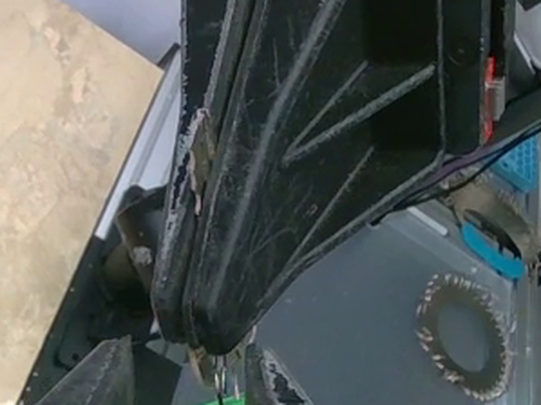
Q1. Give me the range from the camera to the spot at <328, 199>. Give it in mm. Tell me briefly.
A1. Looks like 168 millimeters.

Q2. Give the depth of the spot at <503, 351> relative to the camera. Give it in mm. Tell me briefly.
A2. Somewhere near 985 millimeters.

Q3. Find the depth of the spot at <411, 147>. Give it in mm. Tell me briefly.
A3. About 181 millimeters.

